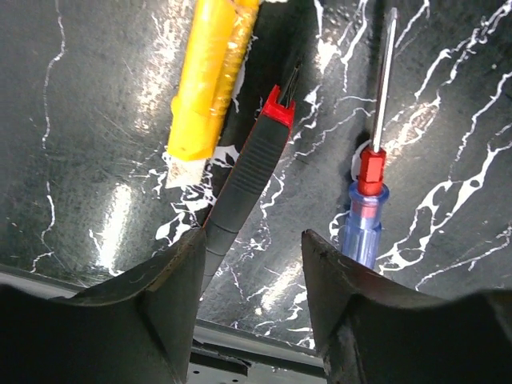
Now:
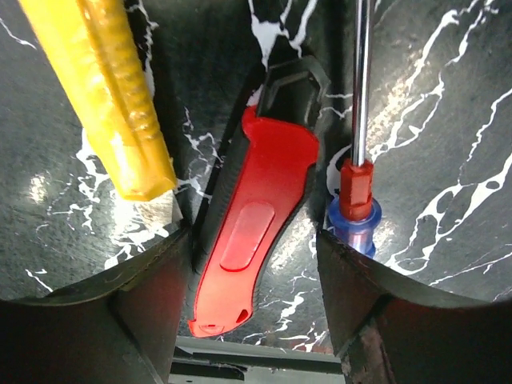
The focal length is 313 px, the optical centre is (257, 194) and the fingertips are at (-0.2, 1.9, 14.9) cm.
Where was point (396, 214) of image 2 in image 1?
[400, 203]
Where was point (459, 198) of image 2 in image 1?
[450, 192]
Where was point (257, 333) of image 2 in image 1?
[268, 321]
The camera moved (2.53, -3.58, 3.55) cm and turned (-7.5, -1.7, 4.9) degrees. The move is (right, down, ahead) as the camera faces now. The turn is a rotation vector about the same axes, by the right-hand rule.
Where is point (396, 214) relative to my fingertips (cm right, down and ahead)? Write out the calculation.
In image 1: (400, 203)
Lens distortion: small
With the camera's turn undone = (400, 203) rotated by (7.5, 1.7, -4.9) degrees = (411, 149)
Parallax in y = 149 − 214 = -65 px
Pixels from centre = 149 − 194 = -45 px
Depth = (focal length × move down − pixels from centre × move ahead) ÷ parallax = (313 × (-3.58) − (-45) × 3.55) ÷ (-65) = (-1120.54 − (-159.75)) ÷ (-65) = -960.79 ÷ (-65) = 14.8 cm
Right of the camera = (x − centre x) × depth ÷ focal length = (396 − 257) × 14.8 ÷ 313 = 6.6 cm
Down from the camera = (y − centre y) × depth ÷ focal length = (214 − 194) × 14.8 ÷ 313 = 0.9 cm
From the fingertips = (right, down, depth) − fingertips = (6.6, 0.9, 14.8) − (-0.2, 1.9, 14.9) = (6.8, -1.0, -0.1) cm
Is that point where the fingertips would close? no
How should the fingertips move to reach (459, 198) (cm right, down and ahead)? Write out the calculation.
In image 1: (450, 192)
Lens distortion: small
With the camera's turn undone = (450, 192) rotated by (7.5, 1.7, -4.9) degrees = (463, 133)
Parallax in y = 133 − 198 = -65 px
Pixels from centre = 133 − 194 = -61 px
Depth = (focal length × move down − pixels from centre × move ahead) ÷ parallax = (313 × (-3.58) − (-61) × 3.55) ÷ (-65) = (-1120.54 − (-216.55)) ÷ (-65) = -903.99 ÷ (-65) = 13.9 cm
Right of the camera ≈ 9.1 cm
Down from the camera ≈ 0.1 cm
From the fingertips = (right, down, depth) − fingertips = (9.1, 0.1, 13.9) − (-0.2, 1.9, 14.9) = (9.3, -1.8, -1.0) cm
Is that point where the fingertips would close? no
